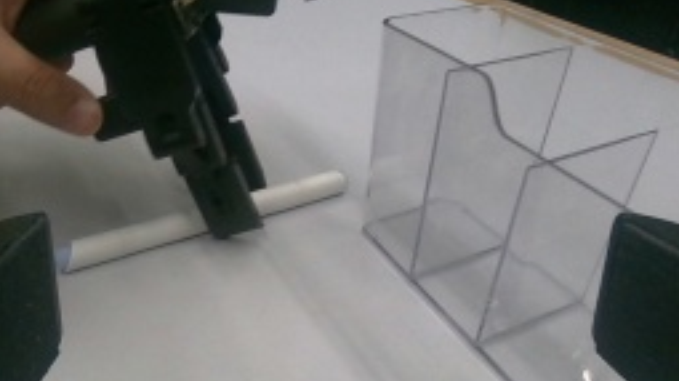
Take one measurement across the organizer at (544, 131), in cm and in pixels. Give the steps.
Real span ≈ 12.2 cm
Edge pixels: (499, 374), (616, 45)
Span in the image = sqrt((616 - 499)^2 + (374 - 45)^2) = 349 px
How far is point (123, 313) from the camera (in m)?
0.230
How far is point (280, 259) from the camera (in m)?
0.260
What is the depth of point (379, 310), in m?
0.235
